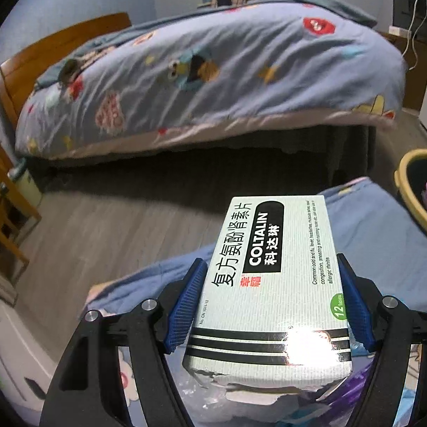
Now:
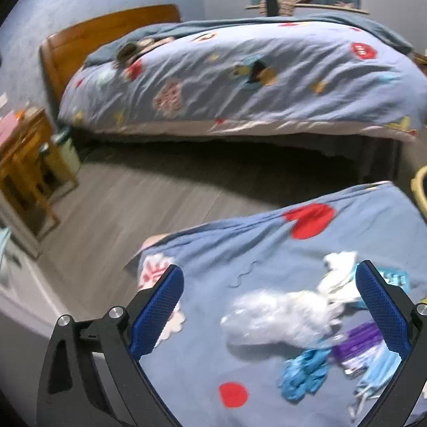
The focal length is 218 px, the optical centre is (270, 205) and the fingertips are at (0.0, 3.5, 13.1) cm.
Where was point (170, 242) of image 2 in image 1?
[110, 295]
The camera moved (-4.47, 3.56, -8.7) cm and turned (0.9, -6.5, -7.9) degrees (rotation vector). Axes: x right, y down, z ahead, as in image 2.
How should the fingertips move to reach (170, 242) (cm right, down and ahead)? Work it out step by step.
Match in image 1: (110, 295)
Lens distortion: too large to triangulate
Depth by eye ≈ 33.1 cm
Right of the camera ≈ -16.7 cm
Down from the camera ≈ 6.3 cm
From the fingertips = (right, down, depth) - fingertips = (-16.7, 6.3, 33.1) - (0.0, 3.5, 13.1) = (-16.7, 2.8, 20.0) cm
Between the fingers? no
